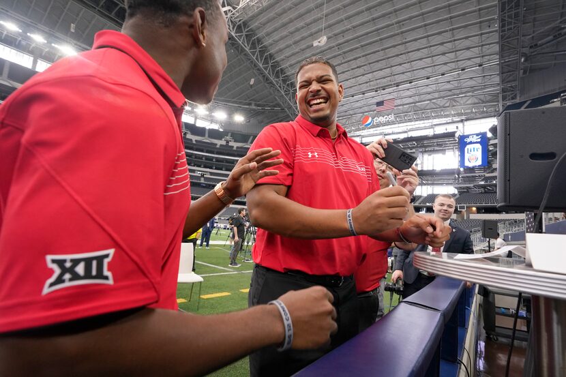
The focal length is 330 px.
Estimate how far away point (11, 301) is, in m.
0.51
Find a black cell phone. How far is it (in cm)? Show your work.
Position in the image: (398, 157)
Edges: (383, 150), (412, 164)
Size in the image = sqrt((412 - 383)^2 + (164 - 150)^2) = 32 px
Real size ≈ 14.1 cm
Distance = focal length * real size / size in the image = 330 * 14.1 / 32 = 145.4 cm
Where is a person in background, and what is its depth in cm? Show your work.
Position in the image: (380, 247)
Edges: (363, 329), (392, 141)
Size in the image = sqrt((392 - 363)^2 + (329 - 141)^2) = 190 px
Real size ≈ 85.5 cm
Distance = focal length * real size / size in the image = 330 * 85.5 / 190 = 148.5 cm
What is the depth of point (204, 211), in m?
1.21
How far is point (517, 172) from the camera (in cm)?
105.4
